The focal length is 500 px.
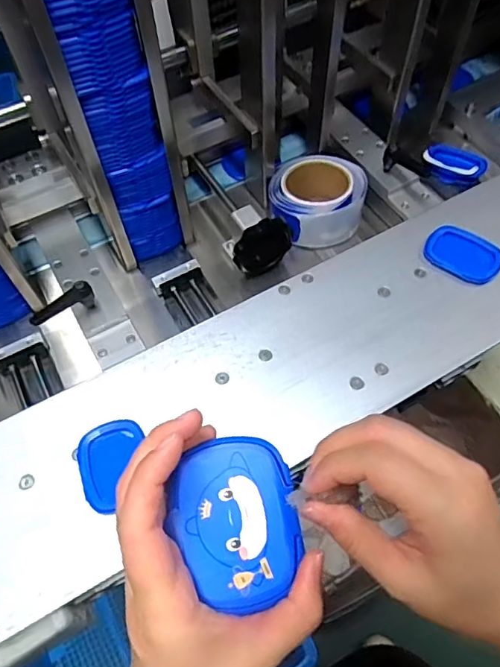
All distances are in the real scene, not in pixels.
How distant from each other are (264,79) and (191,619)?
493mm

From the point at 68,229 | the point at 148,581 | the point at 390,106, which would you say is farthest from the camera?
the point at 390,106

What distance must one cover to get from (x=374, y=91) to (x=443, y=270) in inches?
11.25

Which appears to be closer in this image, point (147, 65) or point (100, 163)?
point (147, 65)

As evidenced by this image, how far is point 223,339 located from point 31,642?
0.307 meters

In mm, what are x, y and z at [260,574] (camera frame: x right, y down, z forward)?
(5, 115, 235)

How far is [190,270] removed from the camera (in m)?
0.599

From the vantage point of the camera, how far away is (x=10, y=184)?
0.611 metres

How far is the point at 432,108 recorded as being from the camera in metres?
0.712

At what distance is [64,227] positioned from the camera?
60.1 cm

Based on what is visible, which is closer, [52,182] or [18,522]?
[18,522]

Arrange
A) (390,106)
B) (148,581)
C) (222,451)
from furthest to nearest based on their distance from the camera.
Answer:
(390,106) > (222,451) > (148,581)

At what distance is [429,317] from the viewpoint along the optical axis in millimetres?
525

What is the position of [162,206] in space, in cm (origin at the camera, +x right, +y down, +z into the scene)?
(-10.0, -14.5, 57.8)

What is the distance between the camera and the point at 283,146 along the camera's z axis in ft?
2.432

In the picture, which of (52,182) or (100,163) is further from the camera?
(52,182)

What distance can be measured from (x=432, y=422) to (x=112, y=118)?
1.103 meters

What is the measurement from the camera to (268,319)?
52.7cm

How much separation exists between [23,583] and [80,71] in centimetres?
42.2

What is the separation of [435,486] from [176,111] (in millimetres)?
603

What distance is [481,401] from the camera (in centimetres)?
109.0

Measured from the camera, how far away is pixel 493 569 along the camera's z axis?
0.706 feet

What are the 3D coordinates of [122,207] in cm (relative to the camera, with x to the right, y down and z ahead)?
(-13.8, -13.6, 55.0)
